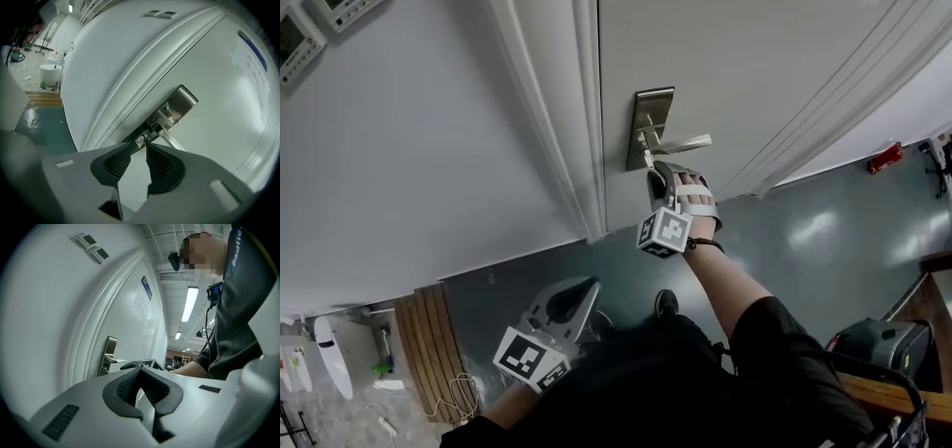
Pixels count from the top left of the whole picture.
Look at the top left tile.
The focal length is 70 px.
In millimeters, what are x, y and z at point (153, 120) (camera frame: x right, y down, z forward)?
(42, 30, 201)

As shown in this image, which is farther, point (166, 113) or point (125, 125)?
point (125, 125)

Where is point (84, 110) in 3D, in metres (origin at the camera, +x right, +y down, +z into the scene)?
(-0.382, -0.005, 0.377)

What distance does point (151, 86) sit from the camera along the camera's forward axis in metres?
0.211

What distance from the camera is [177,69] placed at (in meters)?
0.176

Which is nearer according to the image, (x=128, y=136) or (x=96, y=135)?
(x=128, y=136)

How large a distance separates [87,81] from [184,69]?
528 mm

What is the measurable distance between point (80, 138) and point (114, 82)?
609 millimetres

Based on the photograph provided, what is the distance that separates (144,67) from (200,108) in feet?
0.723

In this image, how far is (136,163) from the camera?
25.0 centimetres

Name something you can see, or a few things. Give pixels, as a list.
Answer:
- small silver key (140,141)

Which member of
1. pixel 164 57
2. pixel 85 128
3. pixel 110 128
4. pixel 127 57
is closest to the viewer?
pixel 164 57

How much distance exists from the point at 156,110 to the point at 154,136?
0.086 meters

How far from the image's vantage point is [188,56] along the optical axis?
0.510 ft

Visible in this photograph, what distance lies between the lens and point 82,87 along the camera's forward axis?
385 millimetres

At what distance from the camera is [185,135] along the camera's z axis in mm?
177

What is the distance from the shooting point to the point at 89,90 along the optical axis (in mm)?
342

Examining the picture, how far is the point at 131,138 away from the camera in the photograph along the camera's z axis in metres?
0.240
